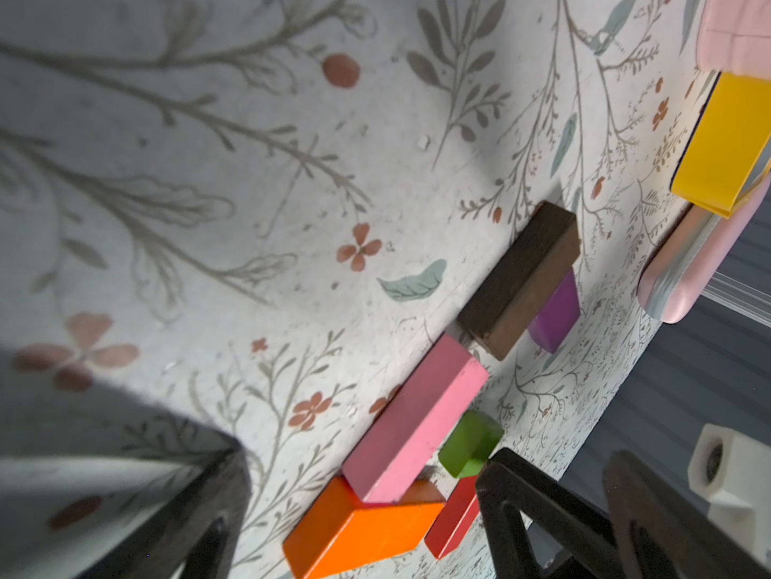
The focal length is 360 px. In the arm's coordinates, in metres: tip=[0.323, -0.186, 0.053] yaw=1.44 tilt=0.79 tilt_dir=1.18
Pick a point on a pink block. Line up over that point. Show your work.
Pink block: pixel (417, 416)
Going straight down, the gripper lands at: (352, 382)
Gap right in the picture: about 0.016 m
Gap up in the picture: about -0.022 m
Picture right, in the arm's axes = (cos(yaw), sin(yaw)) = (cos(1.44), sin(1.44)) = (0.130, 0.991)
Picture up, in the arm's axes = (-sin(yaw), cos(yaw)) = (-0.991, 0.130)
Move = gap right * picture right + gap up * picture up = 0.016 * (0.130, 0.991) + (-0.022) * (-0.991, 0.130) = (0.024, 0.013) m
Goal = tip + move = (0.323, -0.186) + (0.024, 0.013) = (0.347, -0.173) m
Distance to move = sqrt(0.024^2 + 0.013^2) = 0.027 m
Lined up before the move (within 0.02 m)? 0.027 >= 0.02, so no
